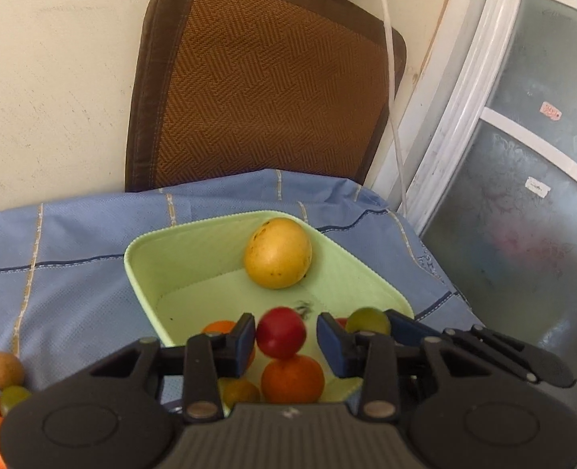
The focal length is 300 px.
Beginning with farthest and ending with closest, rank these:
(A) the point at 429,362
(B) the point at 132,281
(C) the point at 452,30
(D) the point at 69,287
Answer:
(C) the point at 452,30 → (D) the point at 69,287 → (B) the point at 132,281 → (A) the point at 429,362

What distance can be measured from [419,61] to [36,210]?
60.0 cm

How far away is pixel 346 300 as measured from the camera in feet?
0.84

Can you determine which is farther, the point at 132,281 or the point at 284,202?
the point at 284,202

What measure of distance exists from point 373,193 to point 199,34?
0.36 m

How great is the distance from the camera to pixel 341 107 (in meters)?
0.39

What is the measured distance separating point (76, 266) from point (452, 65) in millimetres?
591

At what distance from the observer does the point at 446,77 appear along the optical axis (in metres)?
0.41

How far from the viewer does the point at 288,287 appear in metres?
0.27

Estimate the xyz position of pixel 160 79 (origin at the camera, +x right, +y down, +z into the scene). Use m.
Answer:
(-0.126, -0.155, 0.249)

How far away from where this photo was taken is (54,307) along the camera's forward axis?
0.565 ft

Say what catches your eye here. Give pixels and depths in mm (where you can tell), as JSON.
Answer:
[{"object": "brown woven cushion", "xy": [266, 87], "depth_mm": 315}, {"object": "pale green basket", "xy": [218, 224], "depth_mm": 249}, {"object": "white-framed glass door", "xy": [523, 175]}, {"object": "red tomato", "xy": [280, 332], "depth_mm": 138}, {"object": "yellow fruit", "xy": [277, 251], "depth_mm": 234}]

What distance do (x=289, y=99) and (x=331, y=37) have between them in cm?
9.6

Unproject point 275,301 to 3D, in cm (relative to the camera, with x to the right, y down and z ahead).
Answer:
(-1.1, 5.8, 25.5)

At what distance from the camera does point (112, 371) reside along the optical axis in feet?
0.23

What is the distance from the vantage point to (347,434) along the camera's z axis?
0.05 metres

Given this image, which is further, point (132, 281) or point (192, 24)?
point (192, 24)

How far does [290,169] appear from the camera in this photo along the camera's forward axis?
0.41 m
